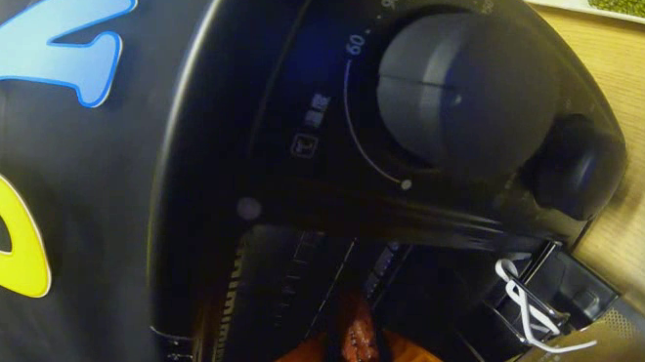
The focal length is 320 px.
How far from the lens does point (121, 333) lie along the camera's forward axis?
39.3 cm

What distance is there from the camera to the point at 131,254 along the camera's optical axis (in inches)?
14.61

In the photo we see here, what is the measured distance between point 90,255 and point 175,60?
0.327 meters

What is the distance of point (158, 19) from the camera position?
0.924 ft

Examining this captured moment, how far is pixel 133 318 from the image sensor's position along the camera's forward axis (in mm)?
394

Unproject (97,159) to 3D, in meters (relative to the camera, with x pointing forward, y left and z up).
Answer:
(0.317, 0.285, 0.038)

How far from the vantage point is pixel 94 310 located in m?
0.367

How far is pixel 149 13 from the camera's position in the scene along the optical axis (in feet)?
0.901

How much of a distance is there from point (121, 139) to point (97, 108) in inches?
2.28

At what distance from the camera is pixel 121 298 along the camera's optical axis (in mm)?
381

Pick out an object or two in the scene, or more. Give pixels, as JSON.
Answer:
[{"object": "white cord", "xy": [530, 310]}, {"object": "electric oven", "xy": [266, 169]}]

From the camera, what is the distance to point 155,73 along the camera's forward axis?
0.307 m

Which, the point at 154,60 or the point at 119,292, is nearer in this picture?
the point at 154,60

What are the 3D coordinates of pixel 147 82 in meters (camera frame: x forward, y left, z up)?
(0.307, 0.206, 0.135)

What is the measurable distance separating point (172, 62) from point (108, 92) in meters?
0.091

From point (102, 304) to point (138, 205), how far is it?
0.222 m
